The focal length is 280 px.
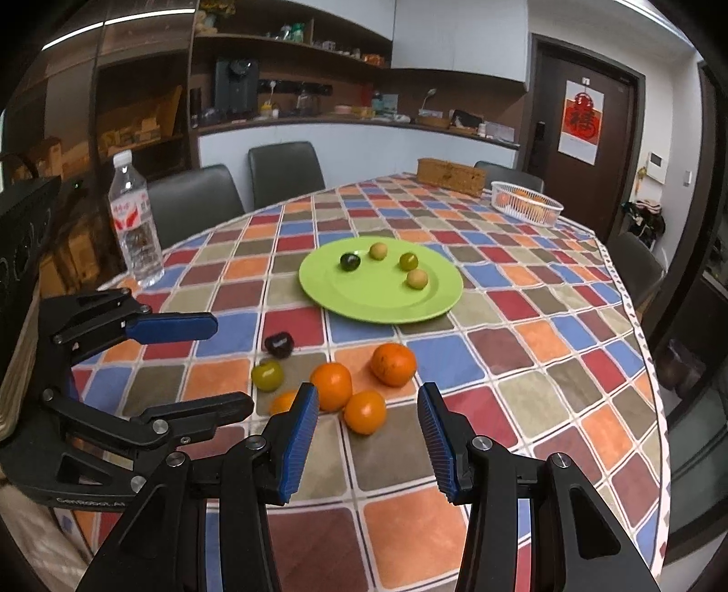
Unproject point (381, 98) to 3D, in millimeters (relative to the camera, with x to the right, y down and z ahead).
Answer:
(115, -1900, 1945)

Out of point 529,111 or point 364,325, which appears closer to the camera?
point 364,325

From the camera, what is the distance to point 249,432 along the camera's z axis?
19.9 cm

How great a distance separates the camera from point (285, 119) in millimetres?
1040

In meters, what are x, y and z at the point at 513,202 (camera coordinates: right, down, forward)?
(0.444, -0.341, 0.730)

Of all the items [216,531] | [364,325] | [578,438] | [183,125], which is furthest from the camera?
[183,125]

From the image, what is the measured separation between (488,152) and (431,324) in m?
1.863

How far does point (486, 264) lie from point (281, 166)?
3.328ft

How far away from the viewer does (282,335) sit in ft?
0.860

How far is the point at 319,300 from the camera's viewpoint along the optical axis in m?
0.311

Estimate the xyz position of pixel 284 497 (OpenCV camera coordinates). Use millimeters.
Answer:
(-24, 53, 66)

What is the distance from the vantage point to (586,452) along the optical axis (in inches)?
7.21

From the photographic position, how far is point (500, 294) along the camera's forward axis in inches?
15.15

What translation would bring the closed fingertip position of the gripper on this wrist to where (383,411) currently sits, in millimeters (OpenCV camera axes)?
(10, 37, 74)

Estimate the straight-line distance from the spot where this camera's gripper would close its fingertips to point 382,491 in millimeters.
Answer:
100

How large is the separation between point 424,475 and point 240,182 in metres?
1.212

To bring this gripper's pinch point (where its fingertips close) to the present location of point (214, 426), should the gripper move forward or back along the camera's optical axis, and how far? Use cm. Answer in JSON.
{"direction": "back", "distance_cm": 2.5}

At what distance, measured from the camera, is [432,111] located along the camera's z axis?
71.06 inches

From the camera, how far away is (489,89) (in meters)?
1.478

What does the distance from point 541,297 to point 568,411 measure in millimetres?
221

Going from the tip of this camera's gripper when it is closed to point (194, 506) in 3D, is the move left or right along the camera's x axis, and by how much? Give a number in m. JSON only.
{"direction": "left", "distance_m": 0.051}

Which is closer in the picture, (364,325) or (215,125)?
(364,325)

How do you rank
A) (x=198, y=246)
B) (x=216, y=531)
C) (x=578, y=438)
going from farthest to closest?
(x=198, y=246) → (x=578, y=438) → (x=216, y=531)

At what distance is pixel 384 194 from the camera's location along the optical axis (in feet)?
2.587

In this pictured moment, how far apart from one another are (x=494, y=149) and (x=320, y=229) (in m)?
1.704

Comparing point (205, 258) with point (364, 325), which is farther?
point (205, 258)

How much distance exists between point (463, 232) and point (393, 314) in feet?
1.234
